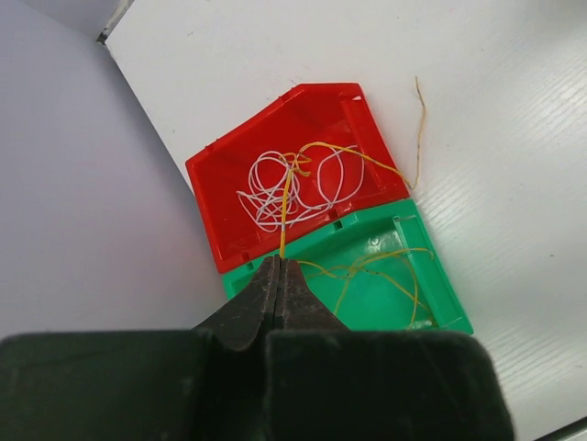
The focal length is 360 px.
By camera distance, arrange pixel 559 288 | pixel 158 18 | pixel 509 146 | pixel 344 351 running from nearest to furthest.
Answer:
1. pixel 344 351
2. pixel 559 288
3. pixel 509 146
4. pixel 158 18

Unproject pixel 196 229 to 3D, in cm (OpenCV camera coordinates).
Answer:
(-12.2, 0.4, 44.2)

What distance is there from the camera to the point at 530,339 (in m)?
0.285

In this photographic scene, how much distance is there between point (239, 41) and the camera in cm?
42.9

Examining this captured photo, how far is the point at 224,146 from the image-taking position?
339 millimetres

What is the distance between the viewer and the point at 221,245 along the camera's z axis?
334 millimetres

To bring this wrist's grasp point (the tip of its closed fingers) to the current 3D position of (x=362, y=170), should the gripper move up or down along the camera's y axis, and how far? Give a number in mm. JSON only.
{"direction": "up", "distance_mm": 70}

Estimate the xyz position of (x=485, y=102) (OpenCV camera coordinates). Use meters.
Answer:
(0.164, -0.106, 0.308)

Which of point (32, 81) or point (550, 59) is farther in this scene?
point (32, 81)

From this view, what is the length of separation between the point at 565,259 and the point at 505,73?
16.1 centimetres

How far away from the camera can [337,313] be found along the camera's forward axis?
1.159 ft

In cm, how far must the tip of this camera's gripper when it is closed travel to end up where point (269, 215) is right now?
23.1

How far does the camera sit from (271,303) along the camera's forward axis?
0.095 m

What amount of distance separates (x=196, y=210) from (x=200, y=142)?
87mm

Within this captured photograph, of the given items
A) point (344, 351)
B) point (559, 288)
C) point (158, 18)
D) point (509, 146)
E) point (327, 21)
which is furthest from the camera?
point (158, 18)

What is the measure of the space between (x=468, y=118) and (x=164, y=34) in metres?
0.409

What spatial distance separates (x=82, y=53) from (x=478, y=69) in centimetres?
52.0

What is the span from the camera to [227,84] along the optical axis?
434 mm

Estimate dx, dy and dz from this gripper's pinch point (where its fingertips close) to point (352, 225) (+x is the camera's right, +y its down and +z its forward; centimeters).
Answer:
(5.0, -1.6, 12.9)

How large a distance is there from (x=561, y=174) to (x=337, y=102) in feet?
0.632

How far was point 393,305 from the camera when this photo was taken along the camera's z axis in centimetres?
33.0

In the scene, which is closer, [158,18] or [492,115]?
[492,115]

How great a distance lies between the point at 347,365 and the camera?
3.2cm

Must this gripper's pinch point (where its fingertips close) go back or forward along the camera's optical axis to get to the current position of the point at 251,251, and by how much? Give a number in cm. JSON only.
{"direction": "forward", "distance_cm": 16.7}

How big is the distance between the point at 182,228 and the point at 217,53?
22.0 cm

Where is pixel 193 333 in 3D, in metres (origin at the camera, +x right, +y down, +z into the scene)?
(-0.011, 0.011, 0.037)

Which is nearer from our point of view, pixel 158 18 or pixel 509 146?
pixel 509 146
